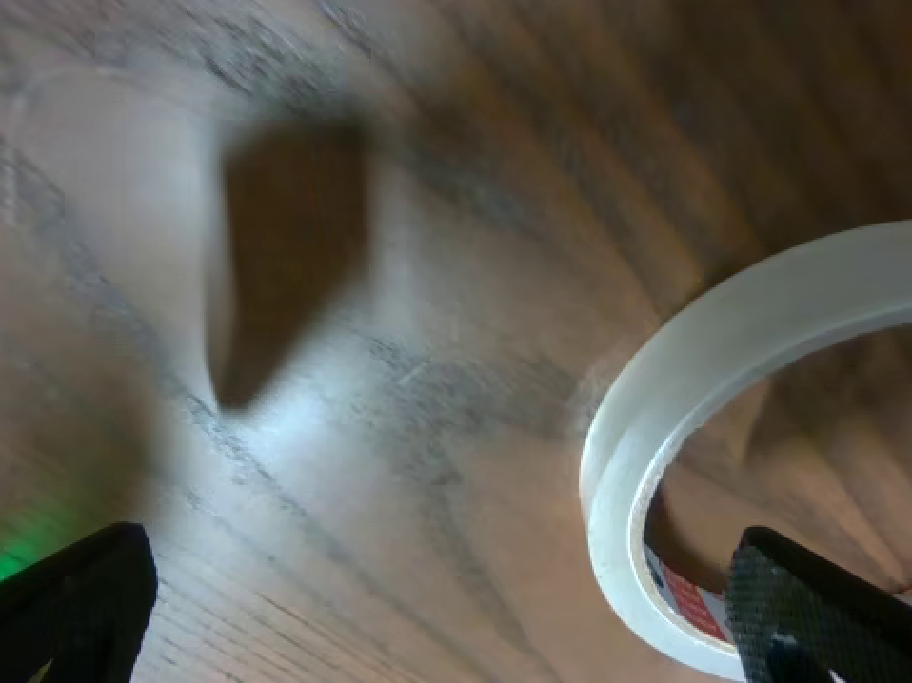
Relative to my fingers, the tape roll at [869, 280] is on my right.
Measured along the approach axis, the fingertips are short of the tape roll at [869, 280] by 0.8 centimetres.
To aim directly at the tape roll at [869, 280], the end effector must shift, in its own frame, up.
